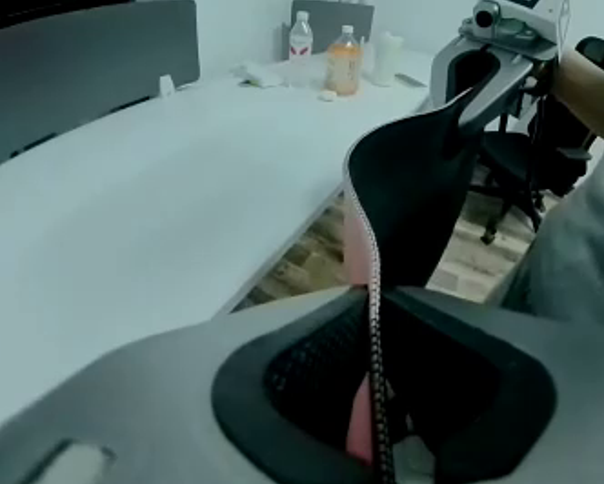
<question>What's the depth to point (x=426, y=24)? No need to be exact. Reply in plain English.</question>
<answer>Point (x=426, y=24) sits about 1178mm away.</answer>
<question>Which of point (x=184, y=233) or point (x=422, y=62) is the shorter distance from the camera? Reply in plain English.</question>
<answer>It's point (x=184, y=233).</answer>
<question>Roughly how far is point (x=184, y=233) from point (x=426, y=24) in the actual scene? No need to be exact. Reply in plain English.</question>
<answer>It comes to 1743mm.</answer>
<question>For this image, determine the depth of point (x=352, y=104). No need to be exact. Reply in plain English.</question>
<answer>About 676mm.</answer>
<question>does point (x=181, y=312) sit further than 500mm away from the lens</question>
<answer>No</answer>
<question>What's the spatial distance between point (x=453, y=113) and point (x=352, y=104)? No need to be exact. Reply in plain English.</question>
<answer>Around 563mm.</answer>
